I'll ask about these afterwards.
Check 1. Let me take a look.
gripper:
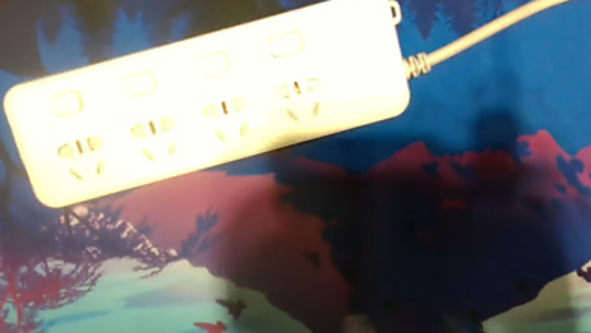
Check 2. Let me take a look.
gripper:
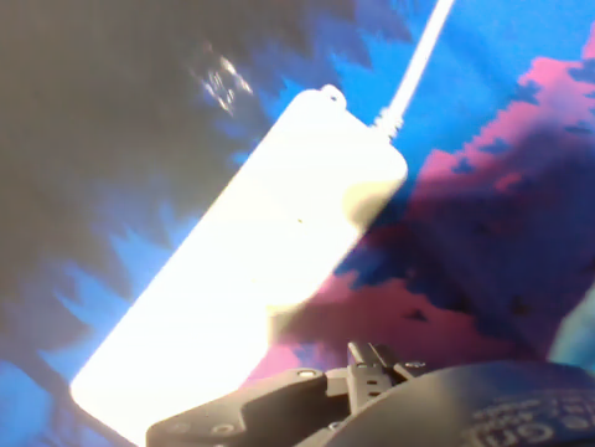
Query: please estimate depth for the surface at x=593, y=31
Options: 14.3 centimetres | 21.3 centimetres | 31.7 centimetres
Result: 31.7 centimetres
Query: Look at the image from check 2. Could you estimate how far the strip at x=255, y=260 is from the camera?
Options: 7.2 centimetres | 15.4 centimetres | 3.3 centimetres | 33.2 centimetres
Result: 33.2 centimetres
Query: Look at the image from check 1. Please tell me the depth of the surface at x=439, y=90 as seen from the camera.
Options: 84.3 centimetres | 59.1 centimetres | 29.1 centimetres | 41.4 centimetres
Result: 41.4 centimetres
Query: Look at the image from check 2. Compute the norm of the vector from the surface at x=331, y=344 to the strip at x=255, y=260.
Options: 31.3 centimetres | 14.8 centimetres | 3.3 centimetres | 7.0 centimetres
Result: 7.0 centimetres
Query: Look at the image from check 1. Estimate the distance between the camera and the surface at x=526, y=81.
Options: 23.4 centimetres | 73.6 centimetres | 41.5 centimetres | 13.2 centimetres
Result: 41.5 centimetres
